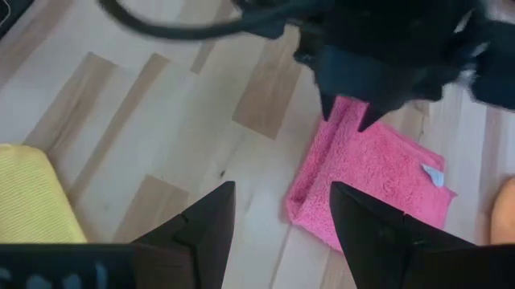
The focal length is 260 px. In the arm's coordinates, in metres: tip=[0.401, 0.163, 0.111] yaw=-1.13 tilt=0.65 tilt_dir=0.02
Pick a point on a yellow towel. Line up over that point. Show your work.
Yellow towel: pixel (38, 221)
Going straight down, the gripper lands at: (228, 198)
Gap right in the picture ~ -0.134 m
Gap up in the picture ~ -0.016 m
Picture right, in the arm's axes = (cos(yaw), sin(yaw)) = (cos(-1.13), sin(-1.13)) = (0.427, -0.904)
Picture up, in the arm's axes = (-sin(yaw), cos(yaw)) = (0.904, 0.427)
Move = gap right * picture right + gap up * picture up = -0.134 * (0.427, -0.904) + (-0.016) * (0.904, 0.427) = (-0.072, 0.114) m
Goal = tip + move = (0.401, 0.163) + (-0.072, 0.114) = (0.329, 0.277) m
Length of the move = sqrt((-0.072)**2 + 0.114**2) = 0.135 m
Already lined up (within 0.02 m)? 0.135 >= 0.02, so no
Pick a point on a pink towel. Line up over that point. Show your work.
Pink towel: pixel (372, 160)
Going straight down, the gripper lands at: (228, 198)
Gap right in the picture ~ 0.153 m
Gap up in the picture ~ 0.042 m
Picture right, in the arm's axes = (cos(yaw), sin(yaw)) = (cos(-1.13), sin(-1.13)) = (0.427, -0.904)
Picture up, in the arm's axes = (-sin(yaw), cos(yaw)) = (0.904, 0.427)
Move = gap right * picture right + gap up * picture up = 0.153 * (0.427, -0.904) + 0.042 * (0.904, 0.427) = (0.103, -0.120) m
Goal = tip + move = (0.401, 0.163) + (0.103, -0.120) = (0.504, 0.043) m
Length of the move = sqrt(0.103**2 + (-0.120)**2) = 0.158 m
Already lined up (within 0.02 m)? 0.158 >= 0.02, so no
